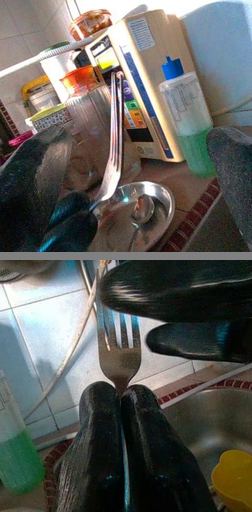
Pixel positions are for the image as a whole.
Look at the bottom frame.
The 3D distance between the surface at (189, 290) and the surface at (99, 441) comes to 0.05 metres.
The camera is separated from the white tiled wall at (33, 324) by 0.46 metres.
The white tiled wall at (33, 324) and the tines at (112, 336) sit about 0.40 metres from each other.
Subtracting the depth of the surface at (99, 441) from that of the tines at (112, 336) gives 0.05 metres.
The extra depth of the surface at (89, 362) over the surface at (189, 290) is 0.45 metres.
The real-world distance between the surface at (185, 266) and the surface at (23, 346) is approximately 0.45 metres.
